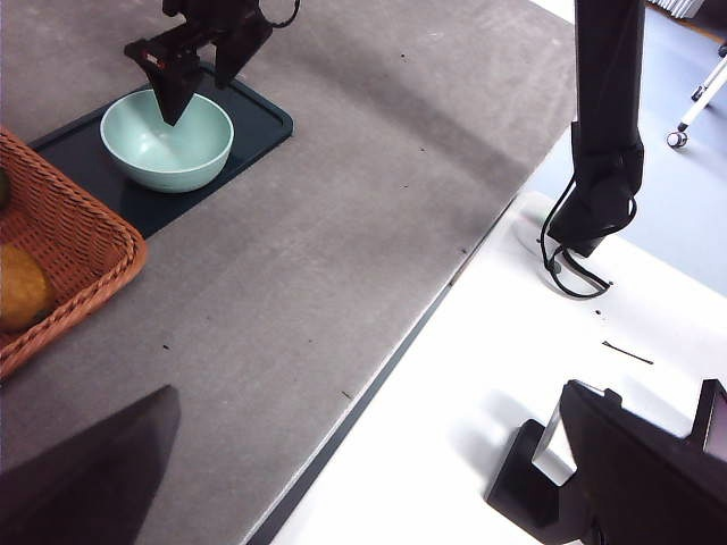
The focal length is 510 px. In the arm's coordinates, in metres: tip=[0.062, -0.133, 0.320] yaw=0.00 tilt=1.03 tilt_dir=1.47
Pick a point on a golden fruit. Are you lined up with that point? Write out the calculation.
Golden fruit: at (21, 285)
Going straight down, the gripper lands: below the image
Offset right in the image ≈ -0.227 m
Offset up in the image ≈ 0.178 m
Image right, in the arm's axes = (cos(yaw), sin(yaw)) = (cos(0.00), sin(0.00)) = (1.000, 0.000)
Image up, in the arm's axes = (-sin(yaw), cos(yaw)) = (0.000, 1.000)
Move = offset right · image right + offset up · image up = -0.227 · (1.000, 0.000) + 0.178 · (0.000, 1.000) = (-0.227, 0.178) m
New position = tip + move = (0.062, -0.133) + (-0.227, 0.178) = (-0.165, 0.045) m
Length of the move = √((-0.227)² + 0.178²) = 0.288 m
Lined up (within 0.02 m)? 0.288 ≥ 0.02, so no
